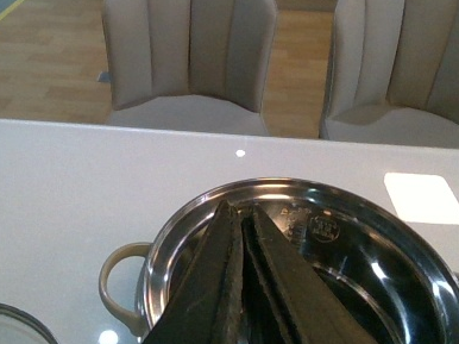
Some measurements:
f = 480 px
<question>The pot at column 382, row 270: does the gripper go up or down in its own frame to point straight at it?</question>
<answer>down</answer>
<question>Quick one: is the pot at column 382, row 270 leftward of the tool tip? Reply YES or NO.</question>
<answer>NO</answer>
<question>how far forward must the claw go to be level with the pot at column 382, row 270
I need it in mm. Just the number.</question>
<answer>210</answer>
